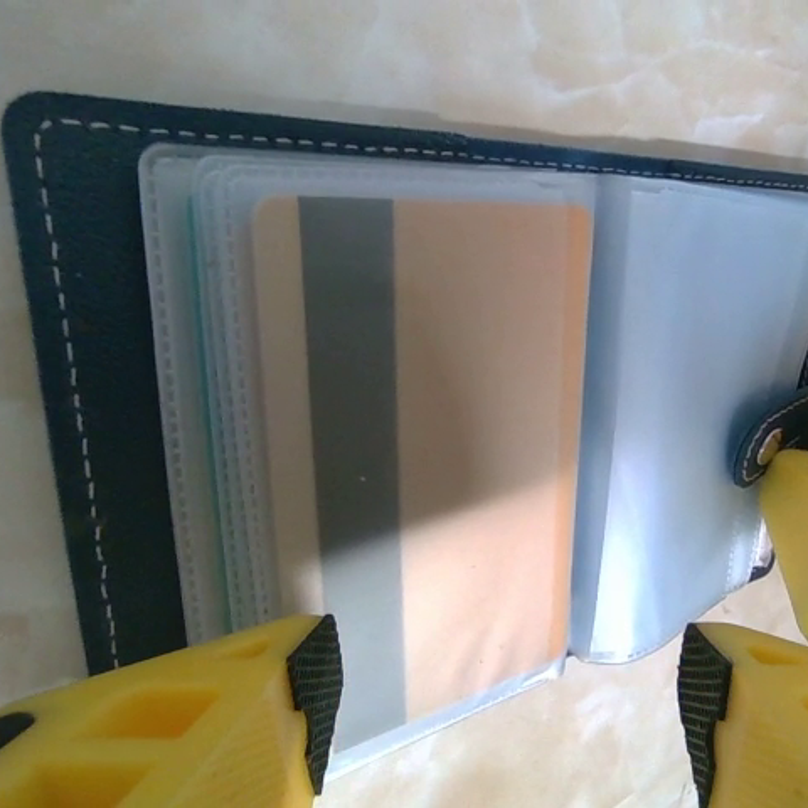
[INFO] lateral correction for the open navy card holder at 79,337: Left
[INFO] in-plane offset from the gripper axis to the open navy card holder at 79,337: 5.3 cm to the left; 4.4 cm up
